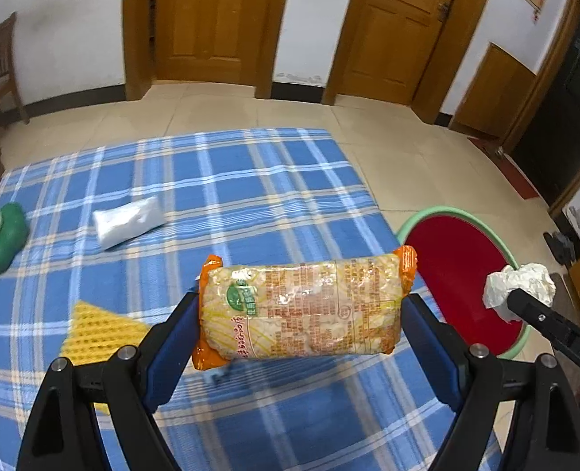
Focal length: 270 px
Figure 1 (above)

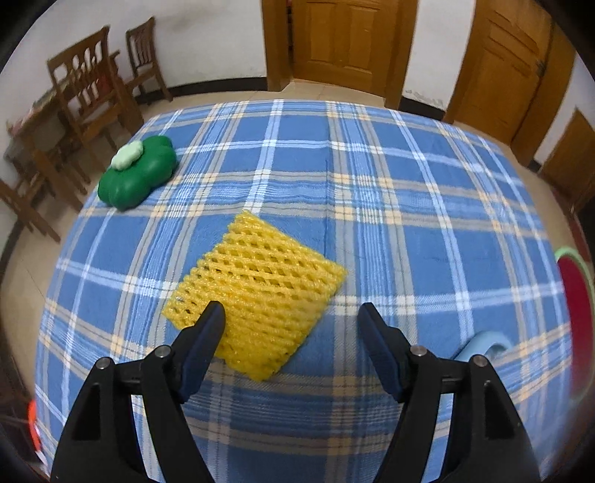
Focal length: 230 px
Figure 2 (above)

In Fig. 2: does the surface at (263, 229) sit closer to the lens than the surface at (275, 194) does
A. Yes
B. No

A.

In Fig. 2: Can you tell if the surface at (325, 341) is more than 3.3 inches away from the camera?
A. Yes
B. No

A.

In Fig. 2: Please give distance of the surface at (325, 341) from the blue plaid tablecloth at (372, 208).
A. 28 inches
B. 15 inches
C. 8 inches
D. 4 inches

D.

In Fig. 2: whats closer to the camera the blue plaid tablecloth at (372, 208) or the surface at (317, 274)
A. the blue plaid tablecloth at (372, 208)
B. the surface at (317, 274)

B.

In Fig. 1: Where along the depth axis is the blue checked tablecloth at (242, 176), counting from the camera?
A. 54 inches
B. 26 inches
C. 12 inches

C.

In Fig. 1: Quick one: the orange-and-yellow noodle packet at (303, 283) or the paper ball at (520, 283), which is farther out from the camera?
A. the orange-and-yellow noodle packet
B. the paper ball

B.

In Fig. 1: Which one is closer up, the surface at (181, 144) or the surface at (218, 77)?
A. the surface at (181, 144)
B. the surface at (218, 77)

A.

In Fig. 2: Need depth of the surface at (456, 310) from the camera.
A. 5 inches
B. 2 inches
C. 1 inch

A.

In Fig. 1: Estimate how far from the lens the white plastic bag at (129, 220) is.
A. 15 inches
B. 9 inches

B.

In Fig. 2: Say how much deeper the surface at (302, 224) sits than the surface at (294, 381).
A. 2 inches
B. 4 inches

A.

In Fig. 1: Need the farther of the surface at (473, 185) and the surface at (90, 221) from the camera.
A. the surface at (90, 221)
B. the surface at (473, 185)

B.

